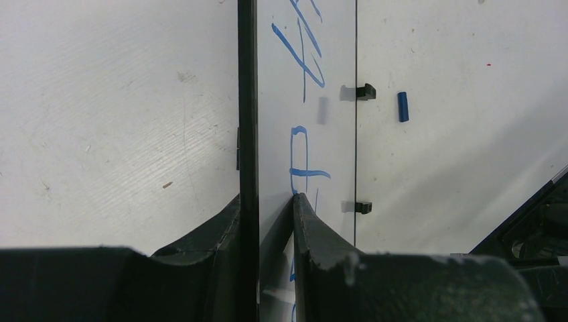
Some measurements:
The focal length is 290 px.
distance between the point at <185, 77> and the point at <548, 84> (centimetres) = 57.1
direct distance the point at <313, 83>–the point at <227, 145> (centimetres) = 20.1
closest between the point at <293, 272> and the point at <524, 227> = point at <293, 272>
